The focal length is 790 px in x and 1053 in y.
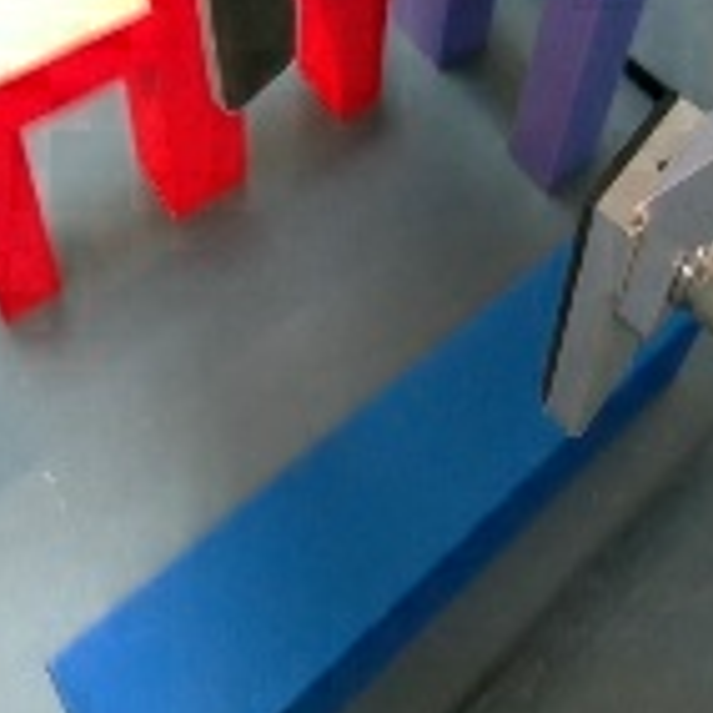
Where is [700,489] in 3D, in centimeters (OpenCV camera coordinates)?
(10.1, 2.9, 22.8)

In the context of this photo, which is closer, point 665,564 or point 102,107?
point 665,564

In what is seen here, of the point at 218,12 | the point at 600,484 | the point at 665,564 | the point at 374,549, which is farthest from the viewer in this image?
the point at 600,484

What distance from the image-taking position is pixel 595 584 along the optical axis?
21.6 centimetres

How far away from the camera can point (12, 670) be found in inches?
8.09

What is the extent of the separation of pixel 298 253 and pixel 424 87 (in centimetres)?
8.6

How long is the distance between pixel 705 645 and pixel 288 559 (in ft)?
0.327

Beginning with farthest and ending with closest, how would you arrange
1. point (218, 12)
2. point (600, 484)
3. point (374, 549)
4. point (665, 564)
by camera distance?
point (600, 484) → point (665, 564) → point (374, 549) → point (218, 12)

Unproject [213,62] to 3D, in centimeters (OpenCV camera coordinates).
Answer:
(-3.0, -4.7, 16.7)

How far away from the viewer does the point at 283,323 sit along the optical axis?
263 millimetres

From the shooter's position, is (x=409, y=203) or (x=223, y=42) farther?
(x=409, y=203)

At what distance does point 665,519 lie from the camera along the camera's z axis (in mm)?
224

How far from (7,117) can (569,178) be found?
0.658 feet

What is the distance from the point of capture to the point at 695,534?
21.4cm

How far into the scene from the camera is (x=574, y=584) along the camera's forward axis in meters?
0.228

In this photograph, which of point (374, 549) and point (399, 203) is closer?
point (374, 549)

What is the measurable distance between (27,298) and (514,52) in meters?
0.211

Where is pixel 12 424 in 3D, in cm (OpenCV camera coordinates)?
(-10.5, 1.6, 23.8)

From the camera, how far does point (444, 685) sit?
0.212 m

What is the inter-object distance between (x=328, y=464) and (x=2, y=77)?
116mm

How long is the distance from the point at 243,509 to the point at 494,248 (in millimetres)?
135

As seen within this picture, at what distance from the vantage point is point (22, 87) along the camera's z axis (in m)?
0.213

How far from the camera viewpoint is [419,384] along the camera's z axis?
212mm
